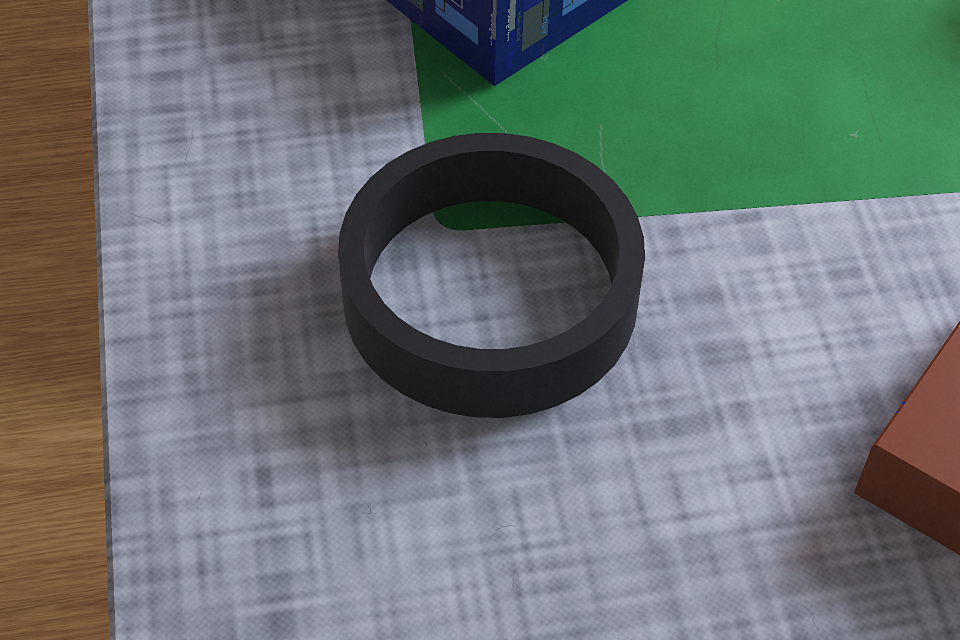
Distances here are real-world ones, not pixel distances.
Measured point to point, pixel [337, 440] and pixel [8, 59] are 152.3 cm apart.
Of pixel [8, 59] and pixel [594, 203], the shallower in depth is pixel [594, 203].
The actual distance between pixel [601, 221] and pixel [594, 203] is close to 0.6 cm.
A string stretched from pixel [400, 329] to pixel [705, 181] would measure 12.7 cm.
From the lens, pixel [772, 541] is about 44.5 cm away.
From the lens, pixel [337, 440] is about 46.4 cm away.
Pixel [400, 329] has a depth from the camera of 45.7 cm.
